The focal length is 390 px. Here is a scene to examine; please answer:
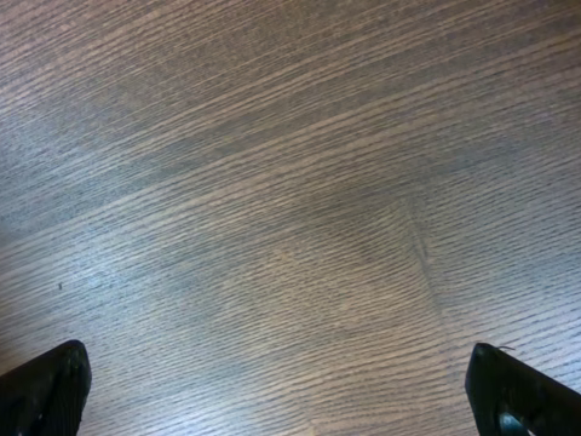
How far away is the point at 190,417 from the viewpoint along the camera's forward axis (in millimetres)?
197

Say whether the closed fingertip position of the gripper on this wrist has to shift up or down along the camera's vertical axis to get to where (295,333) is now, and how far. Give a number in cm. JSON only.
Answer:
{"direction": "down", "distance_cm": 2.1}

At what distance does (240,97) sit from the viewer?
0.564 feet

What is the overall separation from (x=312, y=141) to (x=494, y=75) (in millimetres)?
81

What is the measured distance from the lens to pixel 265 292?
0.607 feet

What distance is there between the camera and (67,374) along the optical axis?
8.4 cm

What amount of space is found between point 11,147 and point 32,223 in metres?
0.037

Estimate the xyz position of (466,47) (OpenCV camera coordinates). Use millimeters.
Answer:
(74, -71, 166)

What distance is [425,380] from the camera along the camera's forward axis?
18.9 centimetres

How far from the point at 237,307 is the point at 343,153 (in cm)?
8.7

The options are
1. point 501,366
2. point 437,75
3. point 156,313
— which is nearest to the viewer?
point 501,366

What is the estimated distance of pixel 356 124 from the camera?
172 mm

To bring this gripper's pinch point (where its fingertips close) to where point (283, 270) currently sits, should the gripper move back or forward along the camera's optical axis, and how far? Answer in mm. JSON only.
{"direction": "forward", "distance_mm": 88}

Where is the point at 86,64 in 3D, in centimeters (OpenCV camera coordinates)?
(-9.1, -6.9, 17.2)

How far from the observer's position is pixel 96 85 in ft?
0.568

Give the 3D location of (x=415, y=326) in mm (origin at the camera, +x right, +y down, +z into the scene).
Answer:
(59, 51, 185)

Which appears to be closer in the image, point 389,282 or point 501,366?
point 501,366

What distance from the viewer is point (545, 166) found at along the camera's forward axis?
0.172m

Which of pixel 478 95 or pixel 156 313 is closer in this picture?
pixel 478 95

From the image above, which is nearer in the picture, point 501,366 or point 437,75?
point 501,366

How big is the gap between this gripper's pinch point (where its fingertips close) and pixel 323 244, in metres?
0.091

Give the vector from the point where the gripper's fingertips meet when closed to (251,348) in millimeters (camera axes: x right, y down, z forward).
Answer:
(-16, 28, 95)

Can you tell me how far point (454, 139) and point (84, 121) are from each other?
0.544 ft

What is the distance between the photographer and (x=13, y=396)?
0.222 feet

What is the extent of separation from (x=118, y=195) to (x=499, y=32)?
7.13 inches

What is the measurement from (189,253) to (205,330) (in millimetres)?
38

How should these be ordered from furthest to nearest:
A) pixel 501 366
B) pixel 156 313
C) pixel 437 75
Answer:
1. pixel 156 313
2. pixel 437 75
3. pixel 501 366
